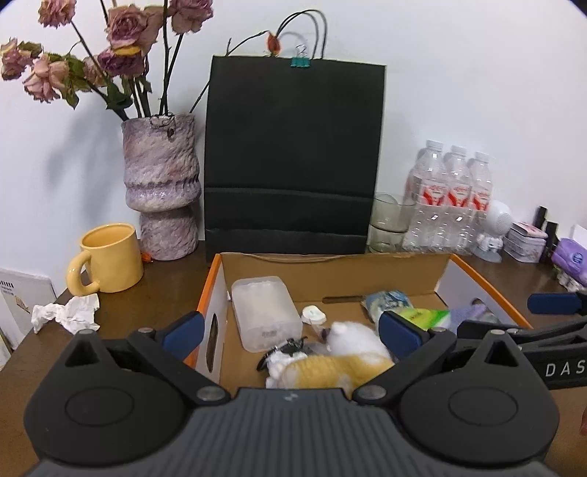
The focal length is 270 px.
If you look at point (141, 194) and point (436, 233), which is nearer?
point (141, 194)

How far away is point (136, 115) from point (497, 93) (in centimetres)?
72.4

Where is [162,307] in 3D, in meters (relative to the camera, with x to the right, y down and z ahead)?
(-0.173, 0.080, 0.330)

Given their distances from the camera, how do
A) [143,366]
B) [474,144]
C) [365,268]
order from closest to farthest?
[143,366] → [365,268] → [474,144]

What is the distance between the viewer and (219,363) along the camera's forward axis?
0.25 m

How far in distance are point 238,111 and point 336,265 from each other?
251 mm

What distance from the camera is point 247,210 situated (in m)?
0.40

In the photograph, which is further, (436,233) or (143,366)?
(436,233)

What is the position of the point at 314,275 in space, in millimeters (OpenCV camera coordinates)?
(28, 36, 346)

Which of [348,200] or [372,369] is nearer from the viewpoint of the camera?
[372,369]

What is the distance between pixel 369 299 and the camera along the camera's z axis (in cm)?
33.8

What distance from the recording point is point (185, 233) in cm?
44.7

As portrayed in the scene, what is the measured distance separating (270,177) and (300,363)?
27.6 cm

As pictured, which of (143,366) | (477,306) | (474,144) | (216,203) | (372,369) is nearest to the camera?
(143,366)

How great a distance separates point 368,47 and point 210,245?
0.45m

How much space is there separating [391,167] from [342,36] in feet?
0.90

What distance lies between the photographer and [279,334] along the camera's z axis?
0.27m

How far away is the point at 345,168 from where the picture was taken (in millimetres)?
380

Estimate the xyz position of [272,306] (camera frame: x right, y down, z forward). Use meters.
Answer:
(-0.022, 0.064, 0.290)

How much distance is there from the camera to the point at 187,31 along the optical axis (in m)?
0.25

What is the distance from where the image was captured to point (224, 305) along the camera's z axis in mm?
312

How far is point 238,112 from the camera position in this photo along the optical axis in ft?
1.14

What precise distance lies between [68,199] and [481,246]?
98.8 centimetres
